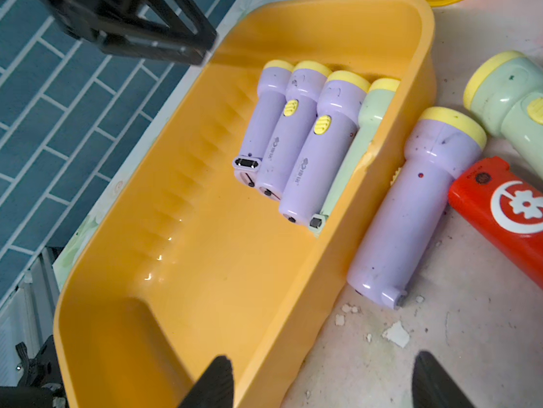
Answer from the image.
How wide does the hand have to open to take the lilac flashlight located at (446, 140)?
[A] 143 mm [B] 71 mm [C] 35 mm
C
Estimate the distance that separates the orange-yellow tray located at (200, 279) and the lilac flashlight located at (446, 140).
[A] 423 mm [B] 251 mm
B
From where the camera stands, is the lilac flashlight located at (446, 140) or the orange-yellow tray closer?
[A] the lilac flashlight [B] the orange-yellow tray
A
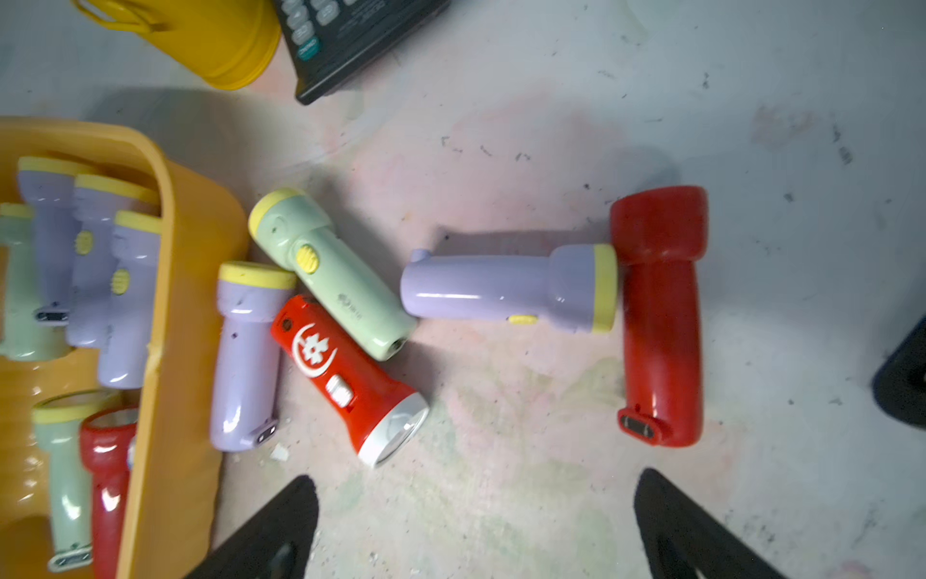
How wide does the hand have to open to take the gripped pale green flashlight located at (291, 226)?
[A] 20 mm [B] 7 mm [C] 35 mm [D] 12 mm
C
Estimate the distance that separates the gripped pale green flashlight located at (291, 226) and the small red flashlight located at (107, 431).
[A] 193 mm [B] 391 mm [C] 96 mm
A
